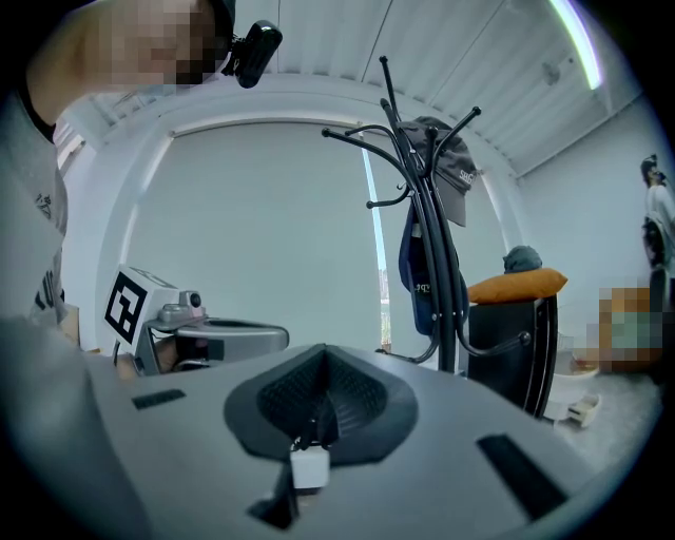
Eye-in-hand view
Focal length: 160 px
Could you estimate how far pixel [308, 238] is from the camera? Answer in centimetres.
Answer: Around 83.3cm.
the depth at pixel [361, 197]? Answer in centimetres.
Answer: Around 94.3cm.
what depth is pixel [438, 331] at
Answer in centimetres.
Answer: Close to 22.8cm.
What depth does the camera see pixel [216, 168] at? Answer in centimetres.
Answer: About 80.0cm.
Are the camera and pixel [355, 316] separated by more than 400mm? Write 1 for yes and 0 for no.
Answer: 1
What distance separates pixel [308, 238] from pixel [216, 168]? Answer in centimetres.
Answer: About 80.9cm.
